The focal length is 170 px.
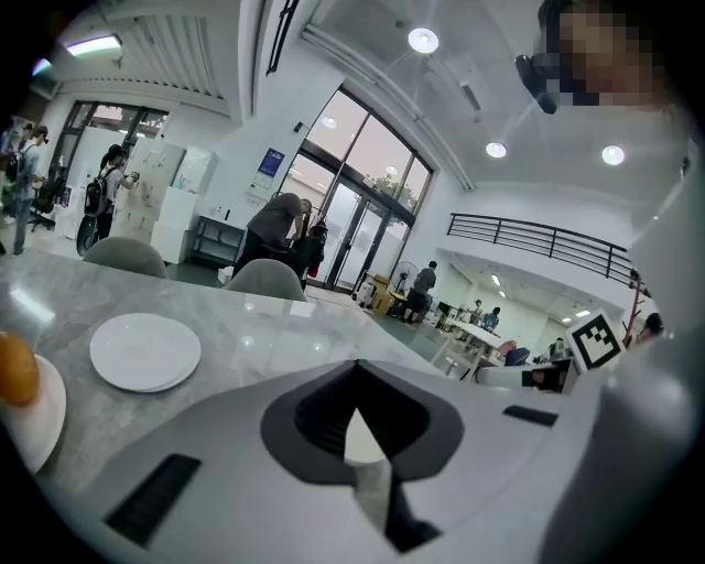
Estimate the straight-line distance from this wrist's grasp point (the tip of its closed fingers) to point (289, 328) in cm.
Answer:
32.8

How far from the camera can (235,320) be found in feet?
1.031

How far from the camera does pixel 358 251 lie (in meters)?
4.054

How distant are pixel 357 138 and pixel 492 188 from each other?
4476 mm

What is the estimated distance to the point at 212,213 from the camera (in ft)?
6.699

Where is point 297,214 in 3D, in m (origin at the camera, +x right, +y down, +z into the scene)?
(-0.667, -0.791, 1.878)

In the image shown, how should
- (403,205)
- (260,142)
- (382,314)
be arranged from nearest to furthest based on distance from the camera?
1. (260,142)
2. (382,314)
3. (403,205)

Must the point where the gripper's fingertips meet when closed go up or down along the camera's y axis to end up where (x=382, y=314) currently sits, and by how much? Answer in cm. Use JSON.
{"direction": "down", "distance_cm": 76.6}

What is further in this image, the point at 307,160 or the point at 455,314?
the point at 455,314

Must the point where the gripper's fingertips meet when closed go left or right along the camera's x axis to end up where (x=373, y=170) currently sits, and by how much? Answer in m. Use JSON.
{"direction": "right", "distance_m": 0.491}

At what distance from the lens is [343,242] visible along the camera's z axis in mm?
3759

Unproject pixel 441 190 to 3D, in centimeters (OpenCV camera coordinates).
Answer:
(268.9, -274.2, 437.2)

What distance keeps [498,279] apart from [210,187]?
784.3cm

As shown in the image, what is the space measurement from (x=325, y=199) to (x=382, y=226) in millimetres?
1656

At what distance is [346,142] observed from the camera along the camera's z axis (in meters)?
3.001

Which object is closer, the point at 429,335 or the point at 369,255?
the point at 429,335

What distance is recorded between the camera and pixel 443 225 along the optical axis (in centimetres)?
484.8

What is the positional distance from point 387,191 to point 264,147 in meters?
2.934

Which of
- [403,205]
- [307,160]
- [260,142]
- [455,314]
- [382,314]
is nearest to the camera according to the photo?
[260,142]

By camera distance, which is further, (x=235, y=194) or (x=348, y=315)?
(x=235, y=194)

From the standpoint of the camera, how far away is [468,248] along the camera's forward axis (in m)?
4.291

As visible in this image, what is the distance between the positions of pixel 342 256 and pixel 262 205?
2.000 metres

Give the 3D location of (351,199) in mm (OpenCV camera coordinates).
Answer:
(-28, -1818, 3570)

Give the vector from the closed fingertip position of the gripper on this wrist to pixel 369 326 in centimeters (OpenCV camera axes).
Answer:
(5.6, 13.0, 52.0)

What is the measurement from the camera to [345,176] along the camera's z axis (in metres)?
3.272

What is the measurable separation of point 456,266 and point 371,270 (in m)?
3.591

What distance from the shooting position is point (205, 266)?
81.98 inches
